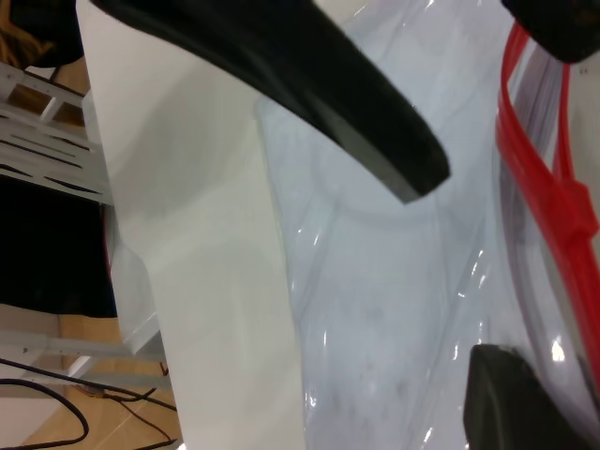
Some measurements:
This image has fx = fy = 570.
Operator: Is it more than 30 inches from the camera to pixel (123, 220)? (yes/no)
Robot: No.
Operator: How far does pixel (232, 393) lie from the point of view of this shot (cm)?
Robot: Roughly 36 centimeters from the viewpoint.
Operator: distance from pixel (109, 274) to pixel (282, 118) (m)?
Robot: I'd say 0.82 meters.
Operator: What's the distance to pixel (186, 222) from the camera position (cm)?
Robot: Approximately 44 centimeters.
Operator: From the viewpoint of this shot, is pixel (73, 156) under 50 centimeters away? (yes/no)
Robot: No.
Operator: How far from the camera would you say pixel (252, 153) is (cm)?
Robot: 40 centimeters.
